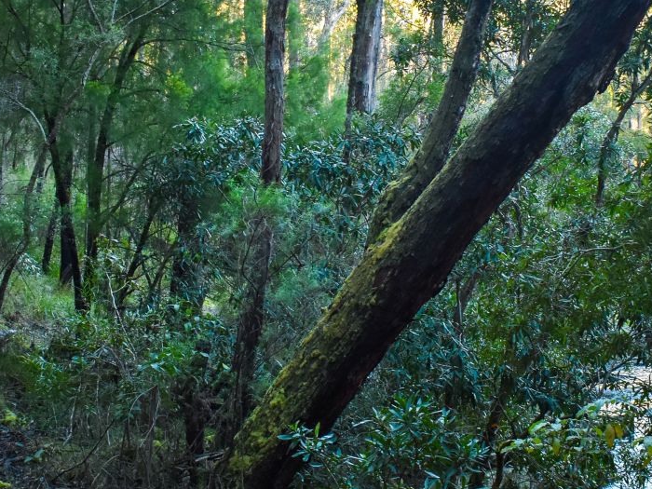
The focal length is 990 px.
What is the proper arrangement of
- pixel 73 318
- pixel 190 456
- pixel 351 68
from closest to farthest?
1. pixel 190 456
2. pixel 73 318
3. pixel 351 68

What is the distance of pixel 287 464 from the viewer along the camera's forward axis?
7.36 metres

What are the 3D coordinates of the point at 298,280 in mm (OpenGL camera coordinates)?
(-243, -309, -8660)

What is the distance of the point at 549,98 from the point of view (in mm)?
6786

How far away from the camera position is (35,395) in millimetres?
11878

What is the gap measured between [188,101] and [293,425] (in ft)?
28.1

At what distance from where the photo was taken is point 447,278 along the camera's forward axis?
315 inches

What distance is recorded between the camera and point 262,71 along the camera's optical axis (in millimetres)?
15365

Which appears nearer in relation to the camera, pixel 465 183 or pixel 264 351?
pixel 465 183

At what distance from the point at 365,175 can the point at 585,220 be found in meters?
3.03

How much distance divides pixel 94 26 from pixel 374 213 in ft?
24.3

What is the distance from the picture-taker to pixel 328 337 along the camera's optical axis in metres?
7.46

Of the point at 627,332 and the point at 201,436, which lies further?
the point at 201,436

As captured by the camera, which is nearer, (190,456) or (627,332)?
(627,332)

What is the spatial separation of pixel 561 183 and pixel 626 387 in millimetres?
1968

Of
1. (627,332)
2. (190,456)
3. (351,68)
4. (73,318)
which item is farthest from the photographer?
(351,68)

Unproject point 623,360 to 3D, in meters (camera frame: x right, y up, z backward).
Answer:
(2.16, -0.84, -7.32)

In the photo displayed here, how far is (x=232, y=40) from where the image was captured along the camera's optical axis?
15486mm

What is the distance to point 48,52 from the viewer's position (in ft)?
47.9

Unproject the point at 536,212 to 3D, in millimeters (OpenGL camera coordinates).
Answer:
(1966, 305, -9368)

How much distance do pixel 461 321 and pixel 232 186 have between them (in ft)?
8.47

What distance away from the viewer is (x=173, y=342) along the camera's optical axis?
27.0ft

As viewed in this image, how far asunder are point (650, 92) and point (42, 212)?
29.3 feet
